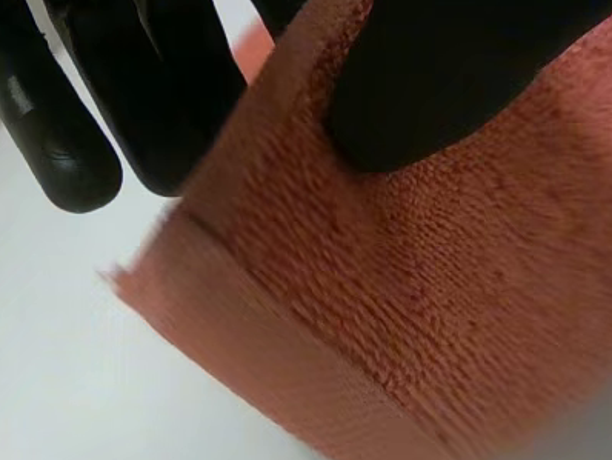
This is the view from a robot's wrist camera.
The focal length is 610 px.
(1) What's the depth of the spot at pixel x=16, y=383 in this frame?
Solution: about 38.3 centimetres
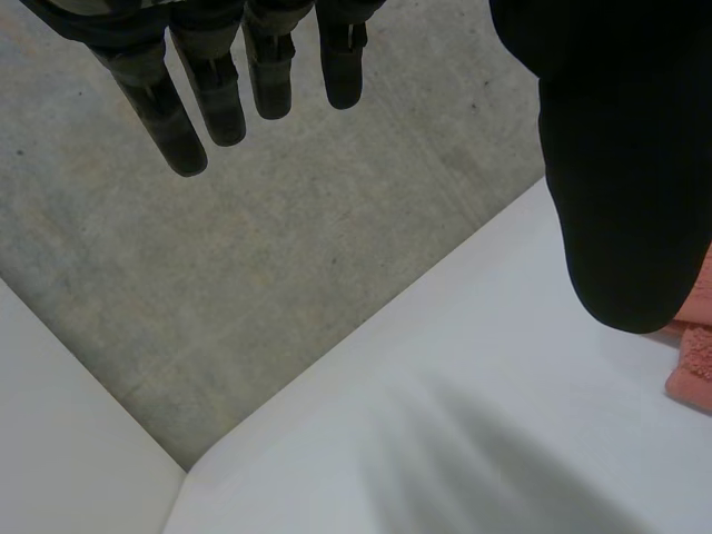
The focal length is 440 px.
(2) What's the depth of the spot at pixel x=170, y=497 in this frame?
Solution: about 54.4 centimetres
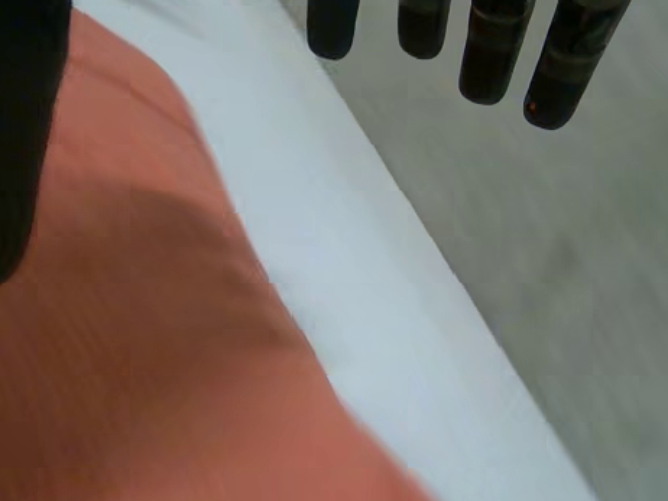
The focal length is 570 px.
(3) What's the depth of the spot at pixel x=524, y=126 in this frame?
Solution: about 63.8 centimetres
